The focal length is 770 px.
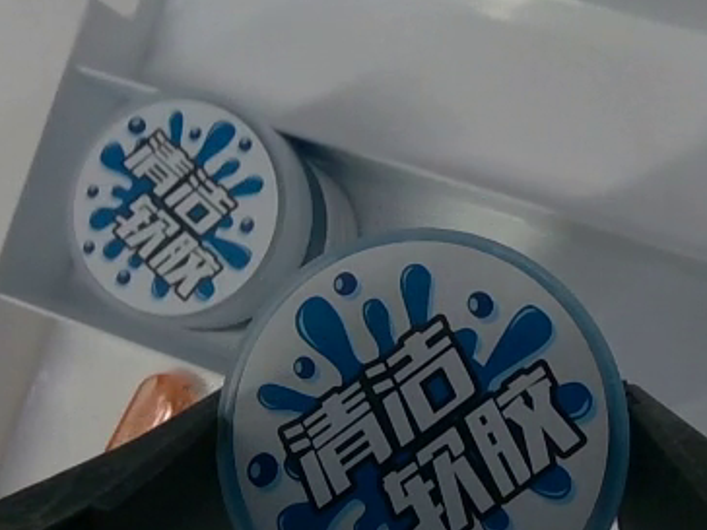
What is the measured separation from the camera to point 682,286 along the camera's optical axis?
0.778 ft

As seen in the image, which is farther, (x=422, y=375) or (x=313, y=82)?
(x=313, y=82)

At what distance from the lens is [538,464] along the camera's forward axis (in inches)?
3.77

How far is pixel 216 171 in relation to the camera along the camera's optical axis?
0.685 feet

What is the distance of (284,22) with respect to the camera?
0.937 feet

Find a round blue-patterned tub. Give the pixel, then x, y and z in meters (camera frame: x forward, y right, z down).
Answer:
(420,484), at (0.106, 0.010, 0.031)

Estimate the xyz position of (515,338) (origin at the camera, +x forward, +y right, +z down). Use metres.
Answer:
(0.109, 0.024, 0.011)

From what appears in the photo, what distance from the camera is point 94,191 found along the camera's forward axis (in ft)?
0.71

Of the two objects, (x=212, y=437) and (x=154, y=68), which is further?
(x=154, y=68)

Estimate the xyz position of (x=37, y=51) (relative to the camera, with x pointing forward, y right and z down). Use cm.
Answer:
(31.5, -11.9, -8.1)

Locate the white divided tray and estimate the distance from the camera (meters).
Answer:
(603, 76), 0.251 meters

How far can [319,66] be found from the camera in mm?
280

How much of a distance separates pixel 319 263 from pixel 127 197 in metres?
0.11

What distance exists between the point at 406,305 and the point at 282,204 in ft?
0.32

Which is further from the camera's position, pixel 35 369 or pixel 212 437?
pixel 35 369

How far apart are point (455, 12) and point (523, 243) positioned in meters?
0.09

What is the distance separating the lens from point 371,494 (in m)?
0.11

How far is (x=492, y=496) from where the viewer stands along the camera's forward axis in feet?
0.34
